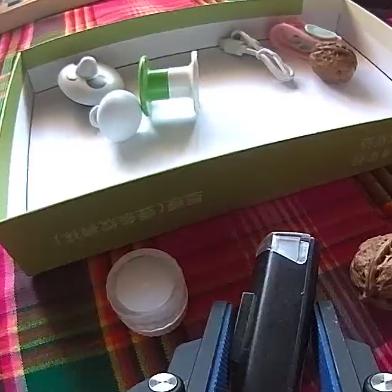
1. Quick sanity check: the walnut located at 334,63 more than 80 millimetres out from the camera? Return JSON.
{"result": true}
2. Is the surface at 65,356 less than 70 millimetres out from the lens? Return JSON.
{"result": false}
3. What distance is there between the surface at 197,161 and the walnut located at 334,63? Answer in mm. Return JSON.
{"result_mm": 131}
4. What's the range from the camera to the surface at 364,268? Answer in mm. Return JSON.
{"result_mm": 114}
5. For this image, determine the depth of the surface at 65,373. Answer in mm. Return JSON.
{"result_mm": 117}
6. The surface at 65,373 is how far from the surface at 364,268? Answer in mm. Return JSON.
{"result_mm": 114}
7. For this image, determine the depth of the surface at 179,335. Answer in mm. Return JSON.
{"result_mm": 124}
8. Measure the straight-line distance from the surface at 179,335 to the surface at 42,128. Answer in mm. Return JSON.
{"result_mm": 147}
